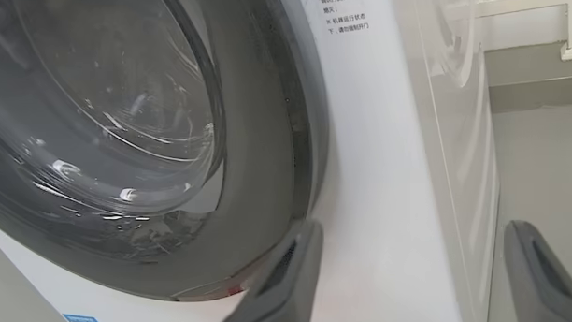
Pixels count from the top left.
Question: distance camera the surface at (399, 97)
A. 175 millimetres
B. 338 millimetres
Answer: B.

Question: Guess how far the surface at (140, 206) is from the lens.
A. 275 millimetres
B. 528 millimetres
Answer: B.

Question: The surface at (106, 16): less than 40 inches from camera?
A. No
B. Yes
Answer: B.

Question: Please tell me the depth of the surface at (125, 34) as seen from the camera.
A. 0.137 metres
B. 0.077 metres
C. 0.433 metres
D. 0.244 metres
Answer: C.

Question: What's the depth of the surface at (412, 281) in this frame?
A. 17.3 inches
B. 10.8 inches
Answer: A.

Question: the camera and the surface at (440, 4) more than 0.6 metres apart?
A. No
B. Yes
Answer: A.

